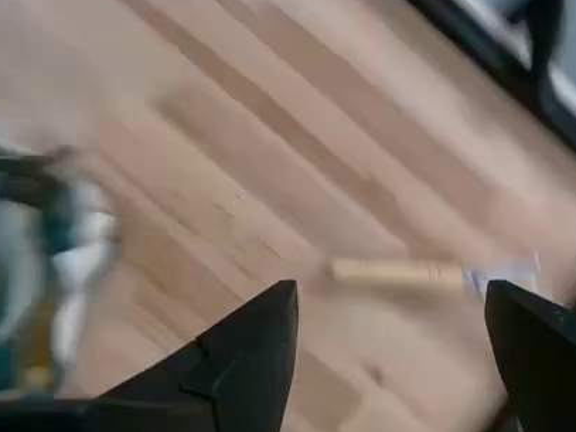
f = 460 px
camera-nearest of the point at (545, 9) and the point at (266, 393) ... The point at (266, 393)
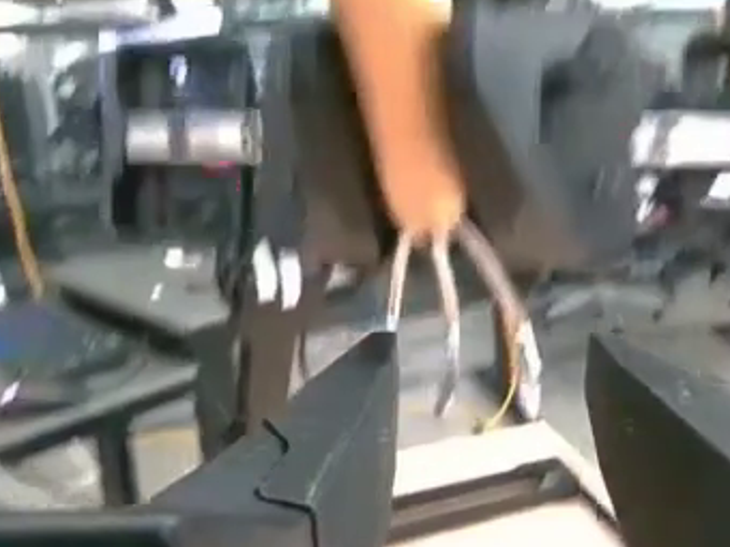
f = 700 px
camera-nearest of the point at (409, 65) and the point at (662, 432) ... The point at (662, 432)
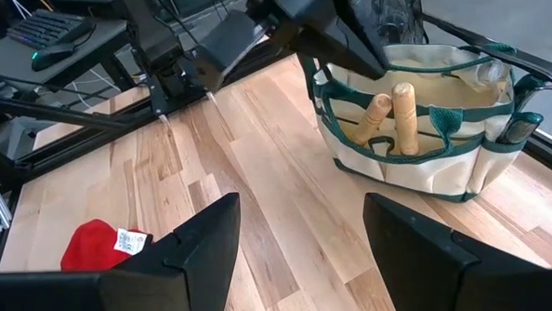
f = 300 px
camera-nearest of the point at (130, 187) and the point at (341, 111) ... The point at (341, 111)
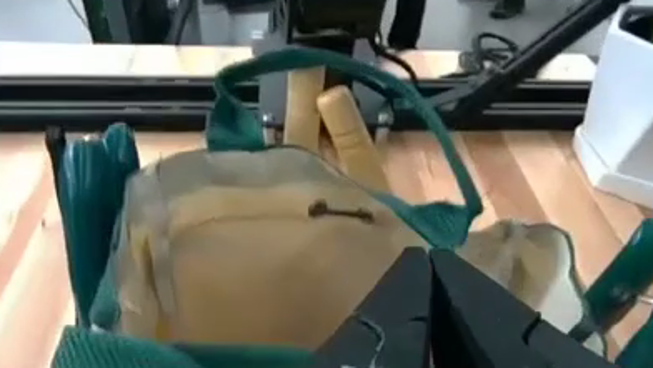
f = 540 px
camera-nearest of the point at (20, 139) and the point at (530, 4) ... The point at (20, 139)
